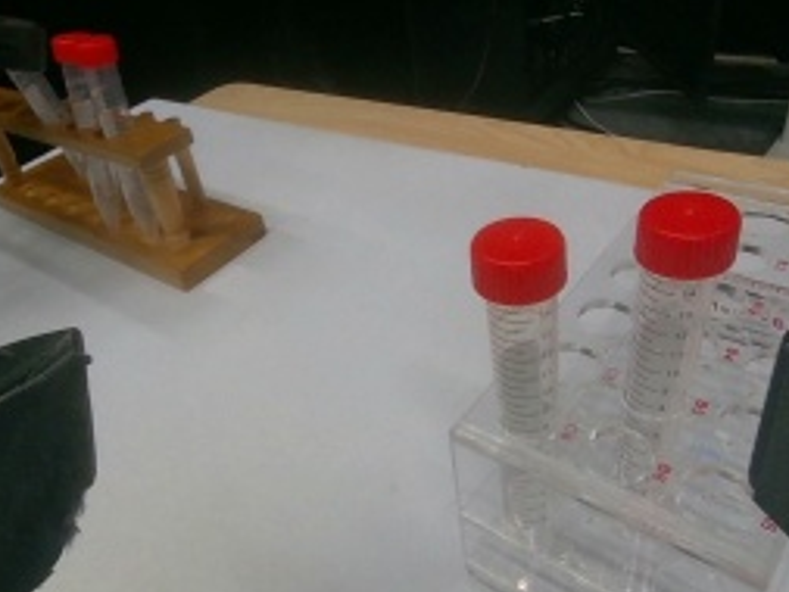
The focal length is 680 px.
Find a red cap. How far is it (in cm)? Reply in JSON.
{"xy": [519, 263], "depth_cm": 14.3}
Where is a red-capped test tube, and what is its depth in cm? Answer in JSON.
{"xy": [690, 219], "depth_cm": 14.5}
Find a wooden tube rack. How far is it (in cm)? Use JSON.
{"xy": [204, 232], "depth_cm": 40.7}
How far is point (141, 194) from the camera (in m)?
0.385
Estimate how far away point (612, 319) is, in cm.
21.1
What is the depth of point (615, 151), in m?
0.471
